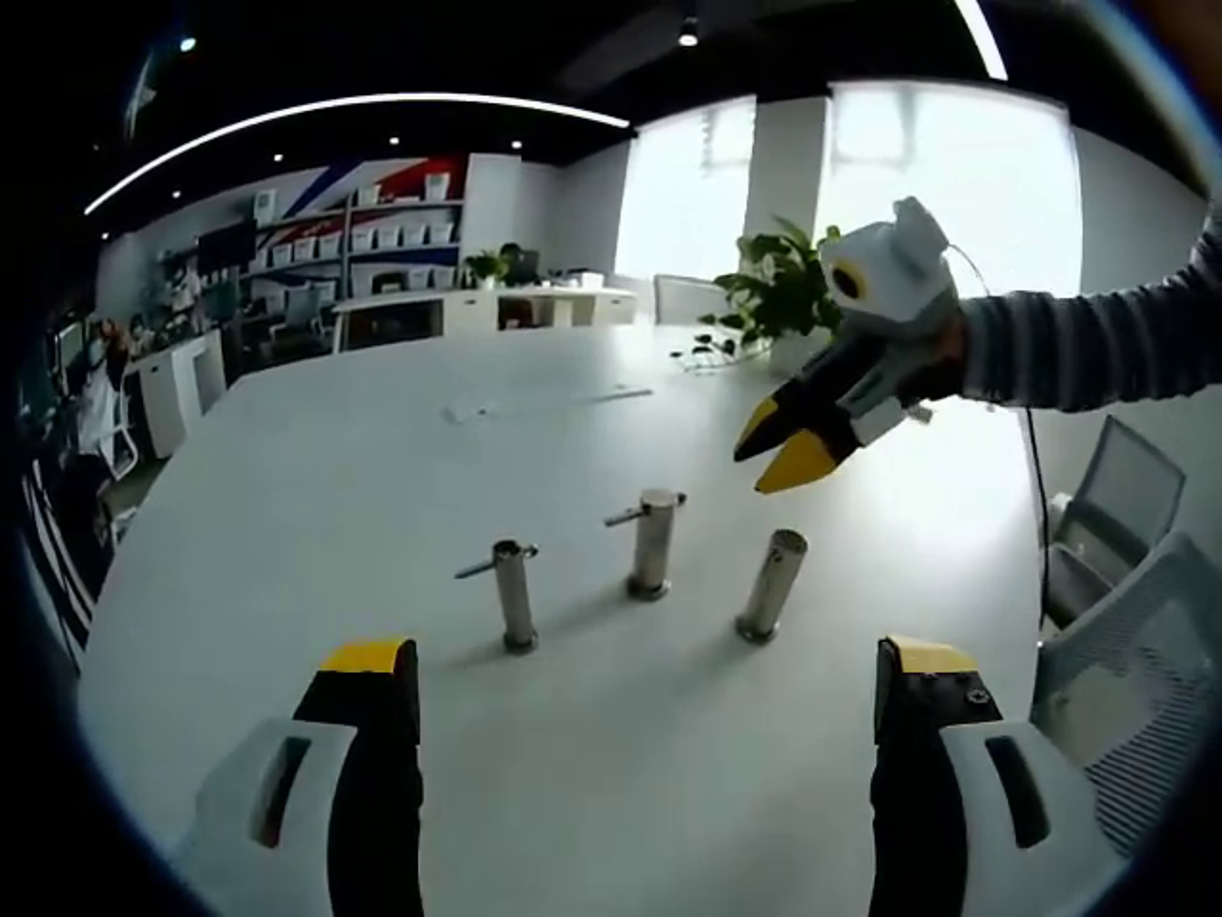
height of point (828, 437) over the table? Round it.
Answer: 10 cm
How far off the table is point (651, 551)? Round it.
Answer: 3 cm
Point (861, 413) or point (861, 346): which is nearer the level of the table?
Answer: point (861, 413)
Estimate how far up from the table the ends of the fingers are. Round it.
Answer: 7 cm
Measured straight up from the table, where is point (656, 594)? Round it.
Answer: 0 cm
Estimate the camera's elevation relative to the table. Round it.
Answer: 17 cm
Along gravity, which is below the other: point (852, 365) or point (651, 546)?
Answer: point (651, 546)
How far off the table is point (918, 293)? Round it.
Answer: 19 cm
